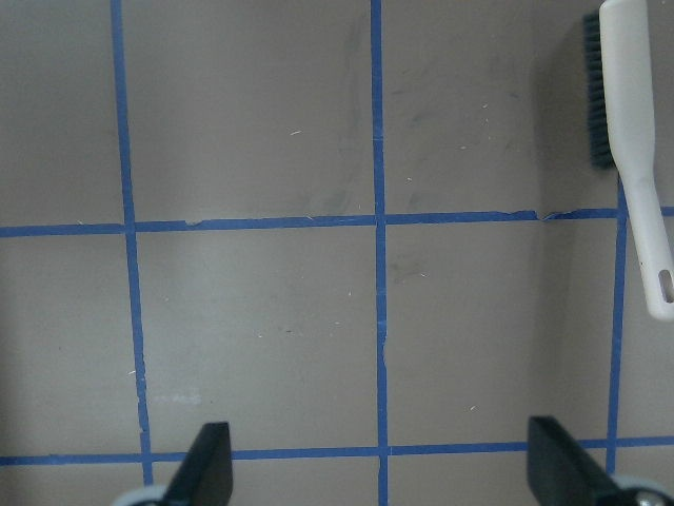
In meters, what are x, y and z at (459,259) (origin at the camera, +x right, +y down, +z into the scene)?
(0.119, 0.005, 0.481)

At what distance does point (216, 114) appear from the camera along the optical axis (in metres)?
0.463

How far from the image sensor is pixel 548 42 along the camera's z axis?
45.5 centimetres

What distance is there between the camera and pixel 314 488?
20.11 inches

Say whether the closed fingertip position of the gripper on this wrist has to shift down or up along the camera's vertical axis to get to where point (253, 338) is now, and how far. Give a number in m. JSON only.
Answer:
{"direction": "down", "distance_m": 0.027}

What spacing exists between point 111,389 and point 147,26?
13.99 inches

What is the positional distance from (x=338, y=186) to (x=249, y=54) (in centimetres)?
14.8

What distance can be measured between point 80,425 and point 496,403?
427 millimetres

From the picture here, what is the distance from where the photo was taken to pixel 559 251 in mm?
480

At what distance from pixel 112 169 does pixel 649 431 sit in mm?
602

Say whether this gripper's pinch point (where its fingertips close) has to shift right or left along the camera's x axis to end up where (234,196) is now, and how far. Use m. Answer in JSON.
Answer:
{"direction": "left", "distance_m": 0.113}

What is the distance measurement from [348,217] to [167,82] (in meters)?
0.212

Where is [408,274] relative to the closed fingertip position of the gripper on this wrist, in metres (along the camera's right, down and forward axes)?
(0.057, -0.038, 0.322)

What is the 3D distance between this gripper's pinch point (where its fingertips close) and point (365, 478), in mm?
391

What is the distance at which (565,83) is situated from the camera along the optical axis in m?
0.460

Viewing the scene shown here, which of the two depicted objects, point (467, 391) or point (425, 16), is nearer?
point (425, 16)

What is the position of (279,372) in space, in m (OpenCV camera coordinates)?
(-0.059, 0.119, 0.495)

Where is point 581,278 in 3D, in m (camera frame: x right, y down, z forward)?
(0.241, 0.024, 0.484)

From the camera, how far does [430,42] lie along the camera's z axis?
455 millimetres

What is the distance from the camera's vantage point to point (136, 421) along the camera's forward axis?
50.0 centimetres

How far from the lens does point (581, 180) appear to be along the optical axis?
1.547 ft

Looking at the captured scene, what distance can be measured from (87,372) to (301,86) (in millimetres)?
355

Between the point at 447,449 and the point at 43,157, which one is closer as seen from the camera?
the point at 43,157

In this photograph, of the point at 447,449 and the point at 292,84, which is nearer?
the point at 292,84

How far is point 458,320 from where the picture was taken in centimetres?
48.9
